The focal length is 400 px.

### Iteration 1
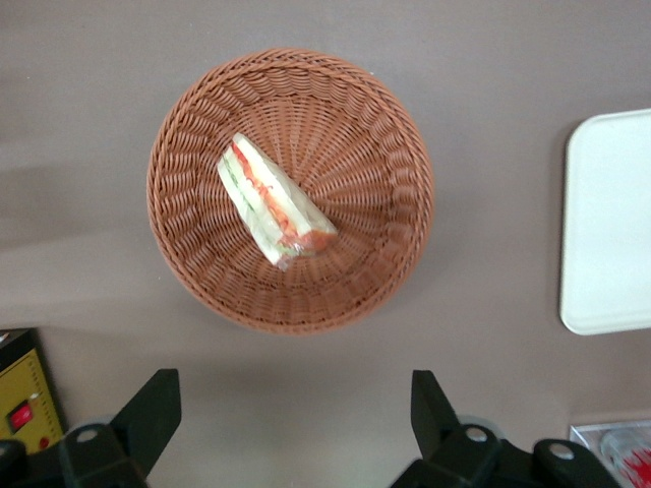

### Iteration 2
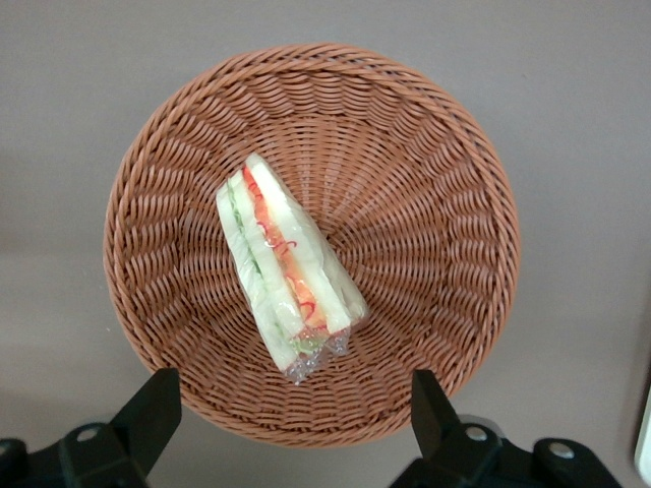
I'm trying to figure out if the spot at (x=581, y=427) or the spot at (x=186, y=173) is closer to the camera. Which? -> The spot at (x=186, y=173)
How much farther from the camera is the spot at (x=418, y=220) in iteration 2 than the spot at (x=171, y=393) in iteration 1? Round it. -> 7 inches
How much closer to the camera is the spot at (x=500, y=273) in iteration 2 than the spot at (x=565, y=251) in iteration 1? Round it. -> 8 inches
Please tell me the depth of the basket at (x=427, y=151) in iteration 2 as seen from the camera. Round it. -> 11 inches
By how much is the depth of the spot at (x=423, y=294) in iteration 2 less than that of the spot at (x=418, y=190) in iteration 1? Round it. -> 3 inches
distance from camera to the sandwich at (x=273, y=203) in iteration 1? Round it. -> 14 inches
